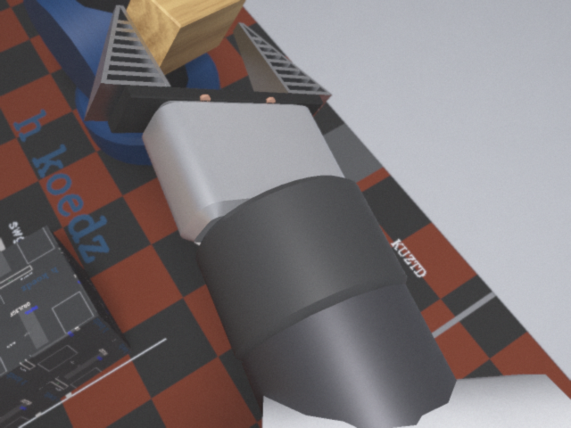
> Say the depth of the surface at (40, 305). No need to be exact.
Approx. 33 centimetres
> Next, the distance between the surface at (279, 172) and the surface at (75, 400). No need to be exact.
Approx. 25 centimetres
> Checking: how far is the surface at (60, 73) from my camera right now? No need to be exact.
Approx. 52 centimetres
